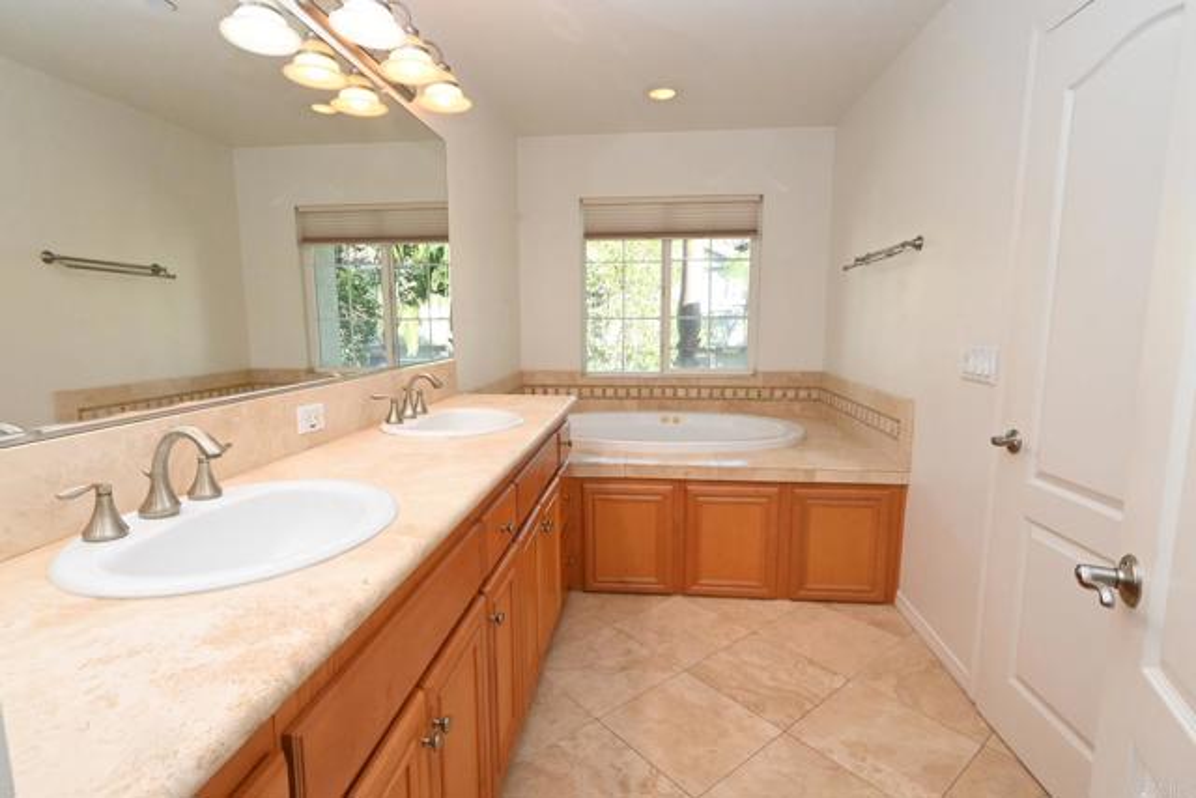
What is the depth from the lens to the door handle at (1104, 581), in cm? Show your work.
Opposite edges: (1075, 578), (1142, 578)
True size parallel to the image plane: about 9.1 cm
Apparent size = 1142 - 1075 = 67 px
Focal length: about 600 px
Depth = focal length * true size / apparent size = 600 * 9.1 / 67 = 81.5 cm
